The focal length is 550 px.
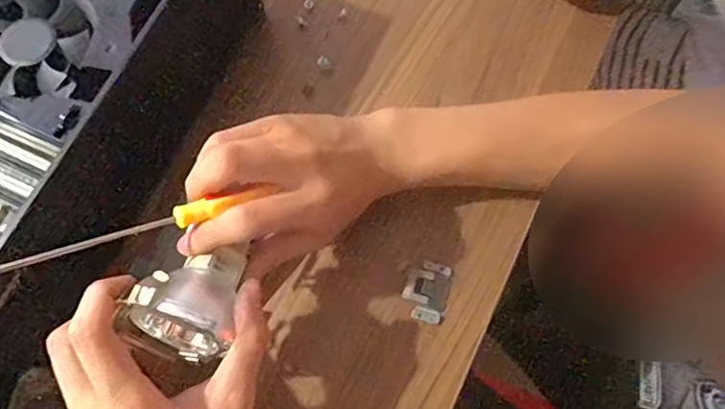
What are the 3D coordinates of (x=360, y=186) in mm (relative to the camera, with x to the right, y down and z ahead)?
(-1, -10, 323)

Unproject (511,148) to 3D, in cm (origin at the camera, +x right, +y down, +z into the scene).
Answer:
(9.8, -3.7, 35.9)

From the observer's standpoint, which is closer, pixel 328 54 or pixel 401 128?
pixel 401 128

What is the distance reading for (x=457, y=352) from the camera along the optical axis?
0.360 m

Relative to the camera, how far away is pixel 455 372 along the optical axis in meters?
0.358

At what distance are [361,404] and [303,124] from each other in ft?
0.591

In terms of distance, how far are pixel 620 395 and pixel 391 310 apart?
31.6 centimetres

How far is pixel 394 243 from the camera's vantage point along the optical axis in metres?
0.376

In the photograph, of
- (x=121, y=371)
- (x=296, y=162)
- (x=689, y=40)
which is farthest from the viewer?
(x=689, y=40)

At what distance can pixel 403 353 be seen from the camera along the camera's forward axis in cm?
35.9

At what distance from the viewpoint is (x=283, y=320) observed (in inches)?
14.18

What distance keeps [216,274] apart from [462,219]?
0.177 metres

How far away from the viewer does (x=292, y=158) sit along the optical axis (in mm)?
288

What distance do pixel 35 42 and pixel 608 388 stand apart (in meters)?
0.568

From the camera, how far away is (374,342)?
360 millimetres

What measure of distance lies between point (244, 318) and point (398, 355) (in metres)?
0.127

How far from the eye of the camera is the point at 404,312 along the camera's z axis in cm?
36.3

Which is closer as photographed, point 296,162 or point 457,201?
point 296,162

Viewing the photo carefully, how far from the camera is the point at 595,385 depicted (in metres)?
0.553

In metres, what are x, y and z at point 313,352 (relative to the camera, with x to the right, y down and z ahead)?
(-0.032, 0.096, 0.356)

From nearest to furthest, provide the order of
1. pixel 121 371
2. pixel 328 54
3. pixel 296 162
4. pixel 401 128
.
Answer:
1. pixel 121 371
2. pixel 296 162
3. pixel 401 128
4. pixel 328 54

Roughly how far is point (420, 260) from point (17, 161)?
28.2 cm

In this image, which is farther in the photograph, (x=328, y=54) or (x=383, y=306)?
(x=328, y=54)
